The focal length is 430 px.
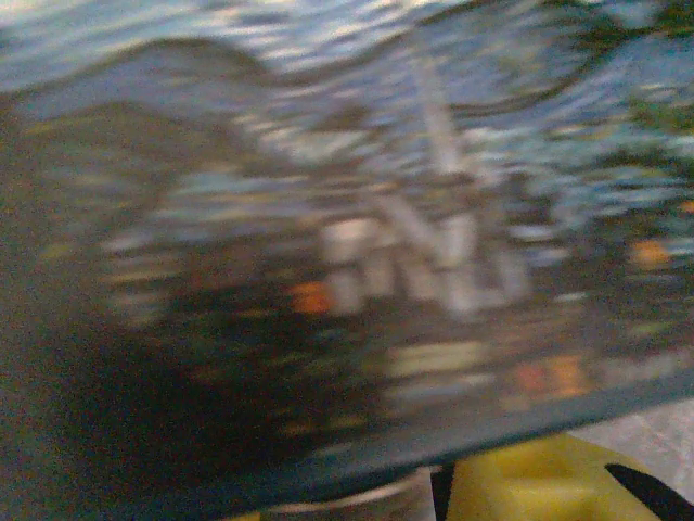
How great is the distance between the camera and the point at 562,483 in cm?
5.9

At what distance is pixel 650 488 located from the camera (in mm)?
57

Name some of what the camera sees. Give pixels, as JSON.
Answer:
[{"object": "box wall", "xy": [325, 217]}]

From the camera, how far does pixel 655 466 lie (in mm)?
122

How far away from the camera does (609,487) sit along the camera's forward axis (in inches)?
2.24

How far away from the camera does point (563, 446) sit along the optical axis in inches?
2.73
